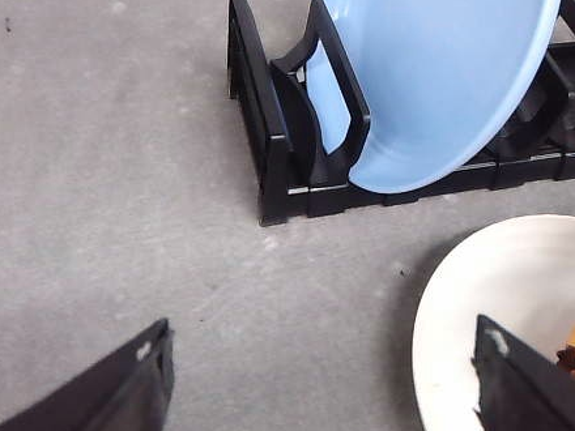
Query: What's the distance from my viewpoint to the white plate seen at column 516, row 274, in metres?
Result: Somewhere near 0.343 m.
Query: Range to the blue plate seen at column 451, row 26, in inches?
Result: The depth is 12.7 in.
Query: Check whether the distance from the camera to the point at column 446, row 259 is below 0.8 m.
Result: Yes.
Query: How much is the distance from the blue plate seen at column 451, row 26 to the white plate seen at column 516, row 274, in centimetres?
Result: About 14.8 cm.
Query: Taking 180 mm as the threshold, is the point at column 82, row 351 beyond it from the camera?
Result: Yes.
